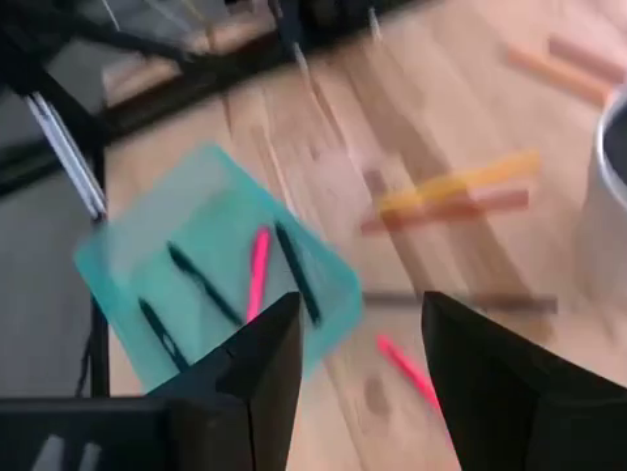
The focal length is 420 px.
1. To push the pink pen at (263, 234) away from the dark stick at (150, 314), should I put my hand on the left or right side of the pink pen at (263, 234), as seen from the camera?
left
2. If a flashlight at the dark stick at (150, 314) were aimed straight at the pink pen at (263, 234), which way across the photo would its beam point, right or left?
right
3. When handing tools across in bottom-to-top image order, which of the dark stick at (150, 314) or the pink pen at (263, 234) passes over first?
the dark stick
4. Would the black pen at (182, 261) get closer to the centre if the camera's view shifted right?
no
